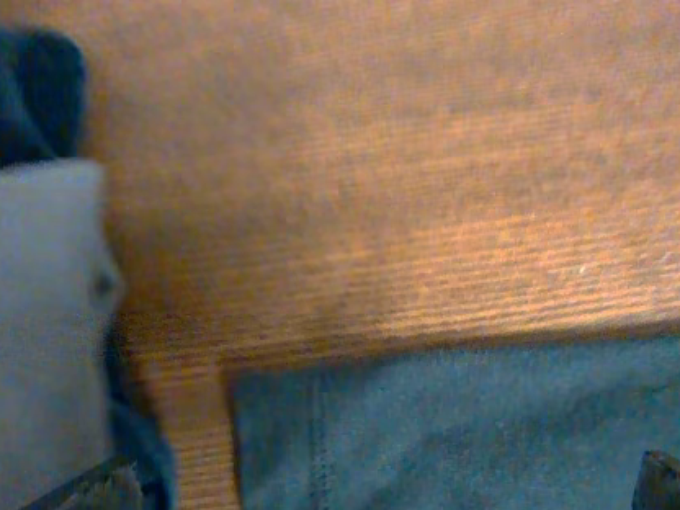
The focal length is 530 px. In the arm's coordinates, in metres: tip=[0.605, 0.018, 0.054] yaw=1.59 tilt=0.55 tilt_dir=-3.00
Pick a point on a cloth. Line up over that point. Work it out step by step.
Cloth: at (440, 463)
Going straight down, the gripper lands at: (402, 431)
Offset right in the image ≈ 0.011 m
Offset up in the image ≈ -0.009 m
Image right, in the arm's axes = (cos(yaw), sin(yaw)) = (cos(1.59), sin(1.59)) = (-0.019, 1.000)
Image up, in the arm's axes = (-sin(yaw), cos(yaw)) = (-1.000, -0.019)
Move = offset right × image right + offset up × image up = 0.011 × (-0.019, 1.000) + (-0.009) × (-1.000, -0.019) = (0.009, 0.011) m
Goal = tip + move = (0.605, 0.018) + (0.009, 0.011) = (0.614, 0.029) m
Distance to move = √(0.009² + 0.011²) = 0.014 m
Lined up already (within 0.02 m)? 0.014 < 0.02, so yes
